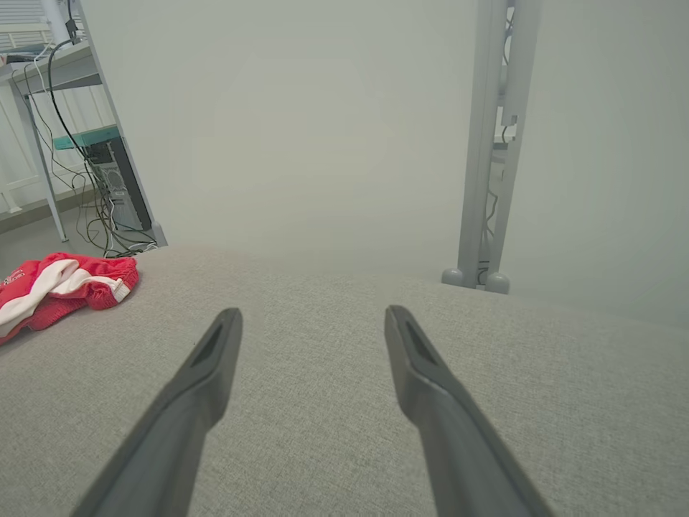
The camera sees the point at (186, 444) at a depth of 0.062 m.
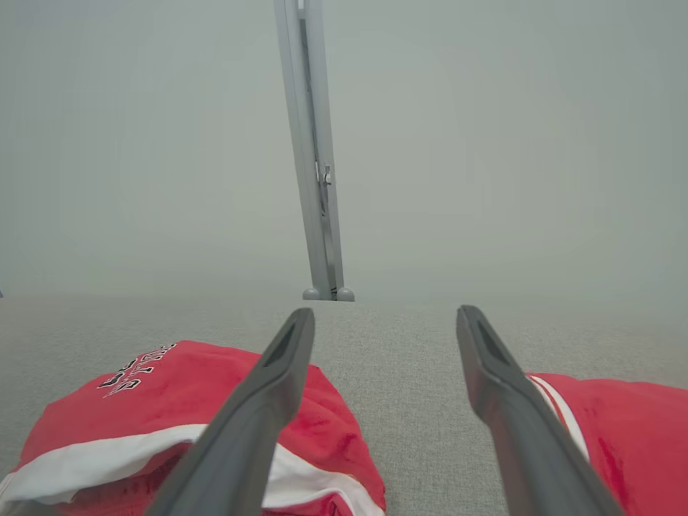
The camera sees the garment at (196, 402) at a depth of 0.226 m.
